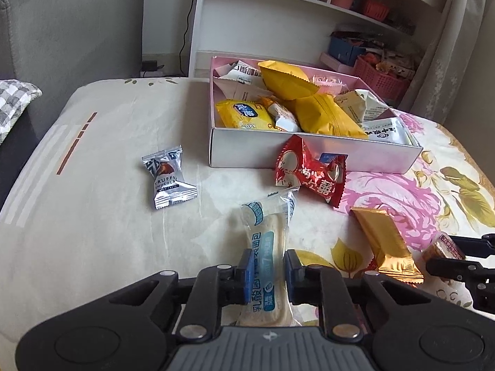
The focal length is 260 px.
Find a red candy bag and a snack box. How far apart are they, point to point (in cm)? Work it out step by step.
Red candy bag: pixel (297, 168), depth ≈ 23.5 cm
Snack box: pixel (233, 147), depth ≈ 23.6 cm
Gap in the image plane ≈ 6.2 cm
Depth gap = 23.6 − 23.5 = 0.1 cm
Straight-line distance = √(gap in the image plane² + depth gap²) = √(6.2² + 0.1²) = 6.2 cm
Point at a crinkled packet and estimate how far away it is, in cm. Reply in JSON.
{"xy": [163, 165], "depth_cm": 21.2}
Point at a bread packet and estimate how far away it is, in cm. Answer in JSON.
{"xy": [392, 254], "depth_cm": 17.6}
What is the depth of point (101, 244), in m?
0.170
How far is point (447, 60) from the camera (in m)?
0.686
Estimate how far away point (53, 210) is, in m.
0.173
